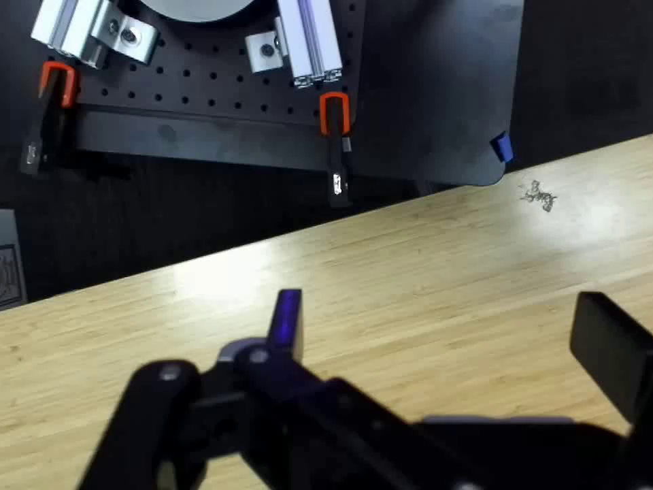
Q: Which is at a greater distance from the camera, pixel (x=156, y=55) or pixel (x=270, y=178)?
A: pixel (x=270, y=178)
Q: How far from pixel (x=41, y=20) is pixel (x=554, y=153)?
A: about 1.20m
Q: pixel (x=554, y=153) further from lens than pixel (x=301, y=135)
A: yes
